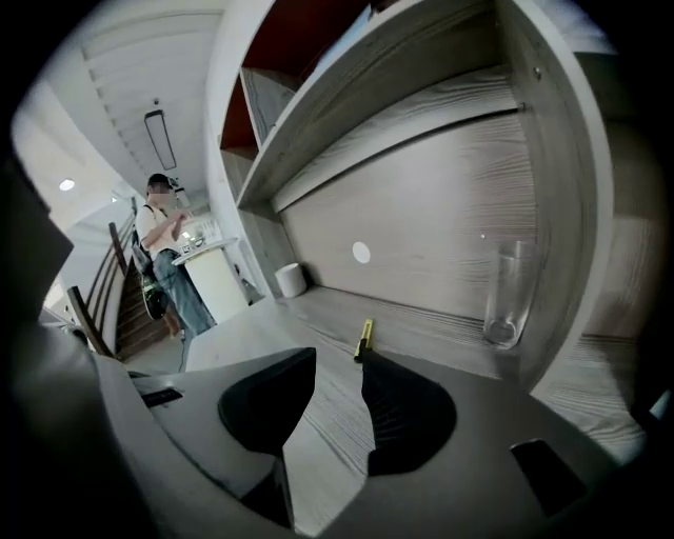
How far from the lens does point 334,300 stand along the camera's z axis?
40.7 centimetres

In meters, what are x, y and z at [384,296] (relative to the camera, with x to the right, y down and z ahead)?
(0.107, 0.061, 0.338)

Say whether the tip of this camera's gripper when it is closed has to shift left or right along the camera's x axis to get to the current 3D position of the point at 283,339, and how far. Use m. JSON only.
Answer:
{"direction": "left", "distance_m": 0.104}

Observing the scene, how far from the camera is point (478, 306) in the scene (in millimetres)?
193

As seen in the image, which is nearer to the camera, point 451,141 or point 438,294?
point 451,141

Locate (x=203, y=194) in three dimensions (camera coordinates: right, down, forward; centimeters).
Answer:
(-323.7, -182.6, 300.0)

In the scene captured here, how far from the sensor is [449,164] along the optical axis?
151 mm

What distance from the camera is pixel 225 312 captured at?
3.332 ft

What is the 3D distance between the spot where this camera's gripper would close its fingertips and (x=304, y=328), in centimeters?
24.2

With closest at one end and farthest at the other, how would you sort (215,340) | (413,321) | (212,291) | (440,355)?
1. (440,355)
2. (413,321)
3. (215,340)
4. (212,291)

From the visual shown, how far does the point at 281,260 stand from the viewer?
534 mm

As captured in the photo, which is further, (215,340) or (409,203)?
(215,340)

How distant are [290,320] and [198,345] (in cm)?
31.3

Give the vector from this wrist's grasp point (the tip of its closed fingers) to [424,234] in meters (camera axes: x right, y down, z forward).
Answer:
(0.142, -0.105, 0.113)

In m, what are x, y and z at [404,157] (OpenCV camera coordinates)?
(0.096, -0.156, 0.185)

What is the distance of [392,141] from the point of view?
0.572ft

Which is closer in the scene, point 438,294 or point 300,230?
point 438,294

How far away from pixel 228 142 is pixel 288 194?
0.274m

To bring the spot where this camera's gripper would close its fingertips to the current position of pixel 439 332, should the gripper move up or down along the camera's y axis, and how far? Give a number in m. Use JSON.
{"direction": "down", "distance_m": 0.045}

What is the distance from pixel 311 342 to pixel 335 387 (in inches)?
4.37

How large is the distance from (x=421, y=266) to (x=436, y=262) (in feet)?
0.089

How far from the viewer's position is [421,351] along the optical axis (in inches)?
7.60

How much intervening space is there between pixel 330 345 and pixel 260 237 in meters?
0.403

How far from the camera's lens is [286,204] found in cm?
43.7

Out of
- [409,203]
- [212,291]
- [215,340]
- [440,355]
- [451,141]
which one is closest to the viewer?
[451,141]

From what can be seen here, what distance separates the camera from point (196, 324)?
3.719 ft
